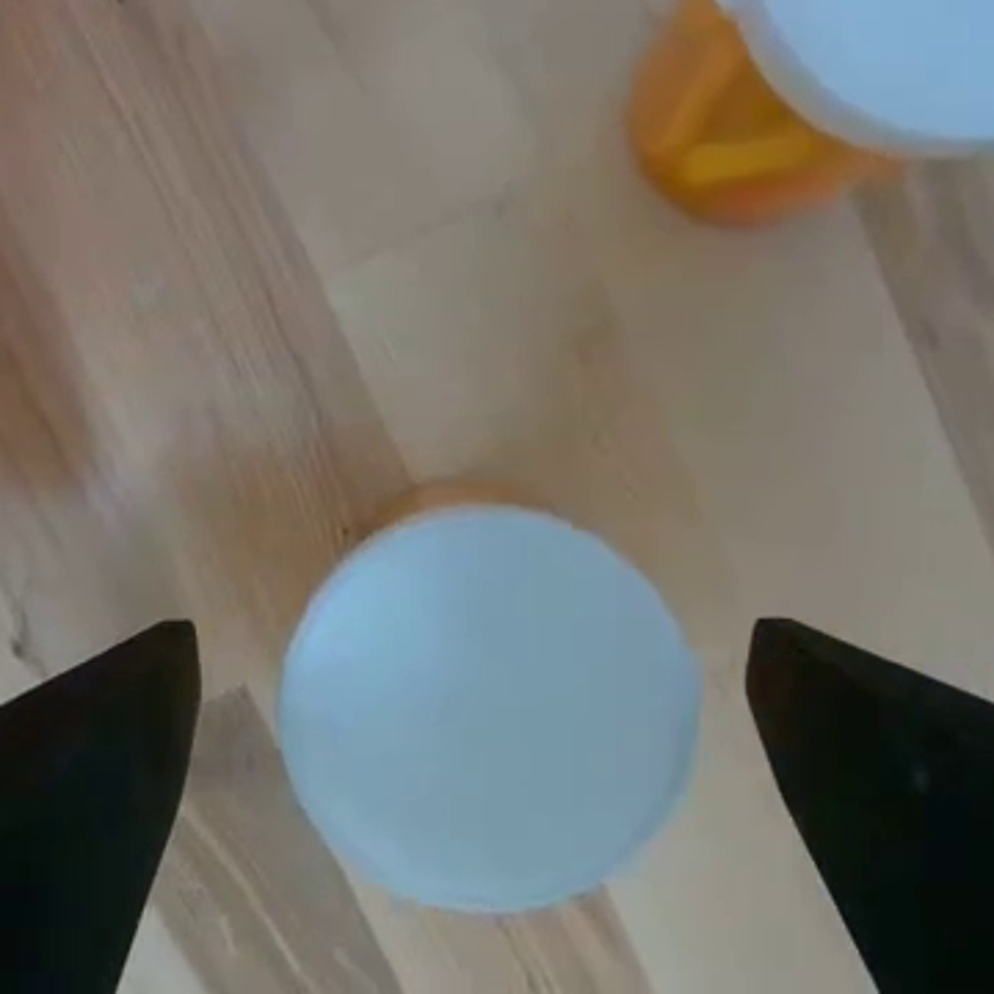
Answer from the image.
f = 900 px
(1) If this photo were rotated 180 degrees, which would then sit nearer the bottom edge, the round white cap at pixel <490, 699> or the bottle at pixel <796, 92>?
(1) the round white cap
(2) the bottle
Solution: 2
(2) Moving from the round white cap at pixel <490, 699> to the bottle at pixel <796, 92>, does the horizontal pixel coordinate increase?
(1) yes
(2) no
Solution: 1
(3) After a left-right flip of the image, is the bottle at pixel <796, 92> to the right or left of the round white cap at pixel <490, 699>?
(1) left
(2) right
Solution: 1
